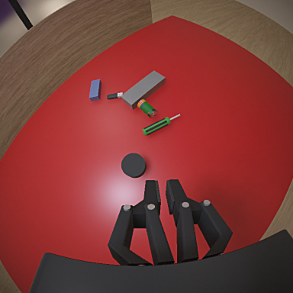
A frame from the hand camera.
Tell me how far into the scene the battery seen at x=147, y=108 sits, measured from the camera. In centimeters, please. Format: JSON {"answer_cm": 36.3}
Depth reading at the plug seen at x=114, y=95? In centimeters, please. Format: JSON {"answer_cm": 40.2}
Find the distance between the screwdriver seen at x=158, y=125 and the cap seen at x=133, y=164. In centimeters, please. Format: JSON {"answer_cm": 11.2}
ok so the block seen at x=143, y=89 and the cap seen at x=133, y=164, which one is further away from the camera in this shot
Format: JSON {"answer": "block"}
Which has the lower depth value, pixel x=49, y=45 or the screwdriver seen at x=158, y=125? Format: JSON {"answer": "screwdriver seen at x=158, y=125"}
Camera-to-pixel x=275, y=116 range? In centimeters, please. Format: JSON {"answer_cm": 35.0}
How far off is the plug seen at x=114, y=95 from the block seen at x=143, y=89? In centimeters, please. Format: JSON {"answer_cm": 8.9}
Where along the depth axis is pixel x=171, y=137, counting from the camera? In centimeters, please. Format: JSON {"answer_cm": 36.1}
